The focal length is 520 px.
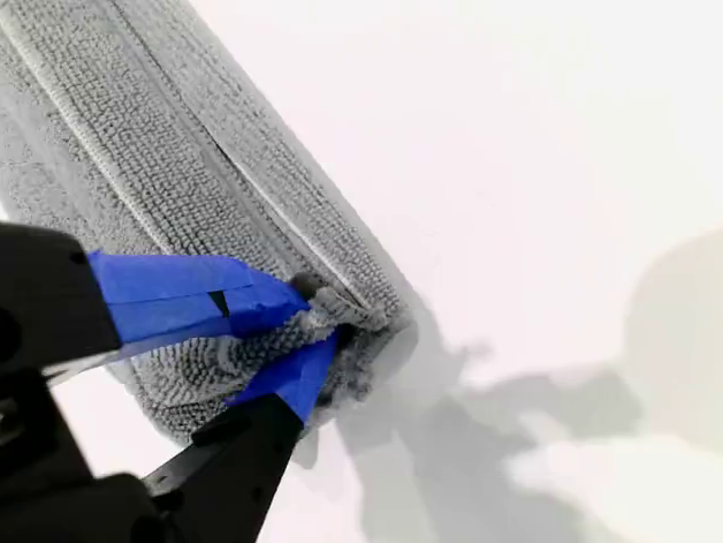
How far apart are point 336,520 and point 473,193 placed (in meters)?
0.130

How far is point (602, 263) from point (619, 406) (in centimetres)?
3.8

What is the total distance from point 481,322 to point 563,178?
0.045 meters

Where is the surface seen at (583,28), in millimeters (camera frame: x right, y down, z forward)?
(50, -55, 118)

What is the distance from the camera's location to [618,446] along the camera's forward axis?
0.137m

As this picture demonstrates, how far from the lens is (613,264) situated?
12.7 centimetres

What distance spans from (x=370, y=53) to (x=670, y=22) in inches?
2.84

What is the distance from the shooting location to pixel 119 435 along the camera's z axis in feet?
0.739

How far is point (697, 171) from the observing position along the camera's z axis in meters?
0.114

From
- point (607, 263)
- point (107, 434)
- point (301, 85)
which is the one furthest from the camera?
point (107, 434)

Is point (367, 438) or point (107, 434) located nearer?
point (367, 438)

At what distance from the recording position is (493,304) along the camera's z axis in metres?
0.144

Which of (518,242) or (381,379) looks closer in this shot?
(518,242)

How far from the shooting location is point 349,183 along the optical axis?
0.511 feet

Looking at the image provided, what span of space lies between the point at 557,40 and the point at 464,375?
9.2cm

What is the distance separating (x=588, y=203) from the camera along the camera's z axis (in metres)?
0.127

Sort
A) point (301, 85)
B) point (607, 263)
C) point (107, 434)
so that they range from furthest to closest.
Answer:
point (107, 434) → point (301, 85) → point (607, 263)

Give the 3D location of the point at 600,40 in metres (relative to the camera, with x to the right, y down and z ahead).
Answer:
(0.054, -0.052, 0.117)

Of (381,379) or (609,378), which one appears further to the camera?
(381,379)

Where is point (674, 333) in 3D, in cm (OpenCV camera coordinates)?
(7.5, 1.5, 12.5)

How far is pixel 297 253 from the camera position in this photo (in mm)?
143

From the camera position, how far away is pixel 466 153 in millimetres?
137

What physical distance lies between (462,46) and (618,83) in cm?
3.8
